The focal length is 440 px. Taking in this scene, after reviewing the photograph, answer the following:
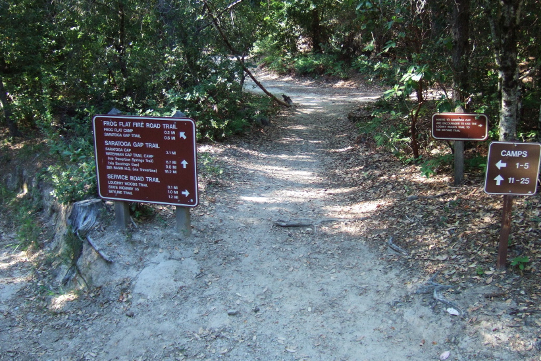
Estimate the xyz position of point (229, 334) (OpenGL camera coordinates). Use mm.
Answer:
(-457, -1716, -4861)

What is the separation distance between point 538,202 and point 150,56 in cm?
954

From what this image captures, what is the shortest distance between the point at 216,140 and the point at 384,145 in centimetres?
444

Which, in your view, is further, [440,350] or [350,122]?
[350,122]

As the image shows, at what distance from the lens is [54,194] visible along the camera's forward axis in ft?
27.4

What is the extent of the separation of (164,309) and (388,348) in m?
2.64

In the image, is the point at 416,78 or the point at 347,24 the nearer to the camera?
the point at 416,78

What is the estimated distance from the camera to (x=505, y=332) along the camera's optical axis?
4207 mm

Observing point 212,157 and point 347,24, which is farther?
point 347,24

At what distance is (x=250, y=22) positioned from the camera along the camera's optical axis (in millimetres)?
13229

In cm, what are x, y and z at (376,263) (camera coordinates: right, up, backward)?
(141, -111, -579)

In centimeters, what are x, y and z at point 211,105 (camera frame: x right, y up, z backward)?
(-158, 200, -1177)

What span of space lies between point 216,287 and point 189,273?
1.46ft

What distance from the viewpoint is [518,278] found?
4827 mm

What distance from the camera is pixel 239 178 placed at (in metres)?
9.33

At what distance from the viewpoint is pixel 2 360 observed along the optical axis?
5.09 metres

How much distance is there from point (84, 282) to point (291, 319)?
299 cm

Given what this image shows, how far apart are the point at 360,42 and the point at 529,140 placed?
18847 mm

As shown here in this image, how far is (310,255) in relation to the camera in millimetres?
6145

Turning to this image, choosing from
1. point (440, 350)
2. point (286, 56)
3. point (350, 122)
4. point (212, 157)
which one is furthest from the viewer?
point (286, 56)

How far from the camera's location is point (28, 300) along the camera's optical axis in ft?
21.3

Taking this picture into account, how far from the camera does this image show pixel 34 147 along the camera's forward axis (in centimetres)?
1271

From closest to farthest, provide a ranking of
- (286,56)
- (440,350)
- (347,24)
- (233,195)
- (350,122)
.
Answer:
1. (440,350)
2. (233,195)
3. (350,122)
4. (347,24)
5. (286,56)
